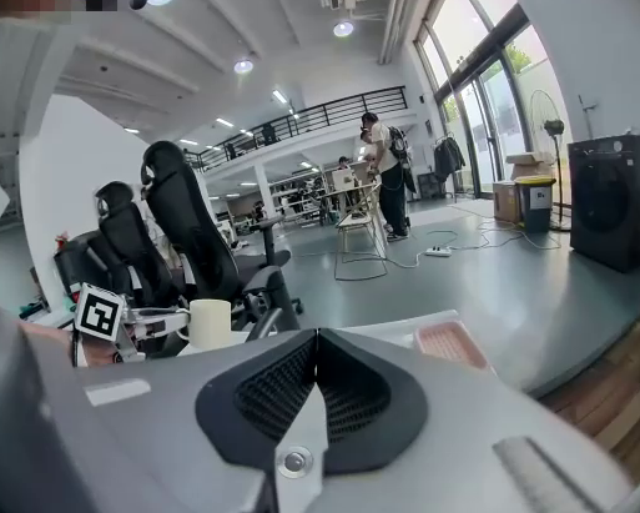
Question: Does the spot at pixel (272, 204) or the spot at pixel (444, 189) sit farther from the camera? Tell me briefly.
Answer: I think the spot at pixel (272, 204).

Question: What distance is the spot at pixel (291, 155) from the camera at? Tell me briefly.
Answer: About 5.54 m.

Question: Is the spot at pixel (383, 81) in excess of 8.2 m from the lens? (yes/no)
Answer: No.

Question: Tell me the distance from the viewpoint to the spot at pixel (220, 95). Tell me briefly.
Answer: The spot at pixel (220, 95) sits about 4.71 m away.

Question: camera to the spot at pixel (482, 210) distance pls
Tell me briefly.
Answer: Close to 2.40 m.

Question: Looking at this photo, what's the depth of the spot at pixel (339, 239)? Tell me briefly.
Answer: I'd estimate 2.98 m.

